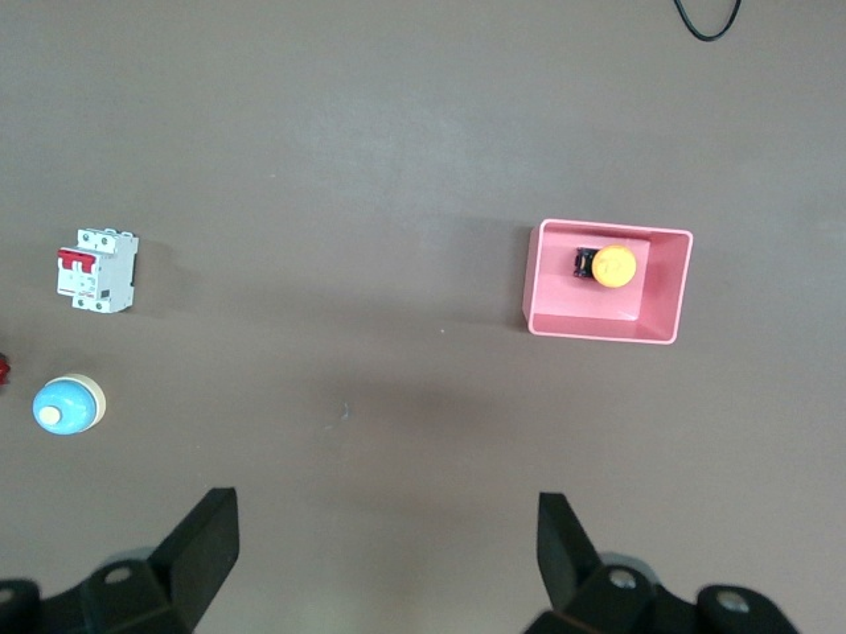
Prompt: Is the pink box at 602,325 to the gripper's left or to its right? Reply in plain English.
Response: The answer is right.

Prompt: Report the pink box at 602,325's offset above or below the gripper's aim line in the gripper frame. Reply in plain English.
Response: Approximately 10 millimetres up.

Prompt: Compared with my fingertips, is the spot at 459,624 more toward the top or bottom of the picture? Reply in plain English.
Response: The spot at 459,624 is nearer the bottom of the picture than the fingertips.

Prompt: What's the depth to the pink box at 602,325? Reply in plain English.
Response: 528 millimetres or so.

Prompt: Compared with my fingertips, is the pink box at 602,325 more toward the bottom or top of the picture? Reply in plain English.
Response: The pink box at 602,325 is nearer the top of the picture than the fingertips.

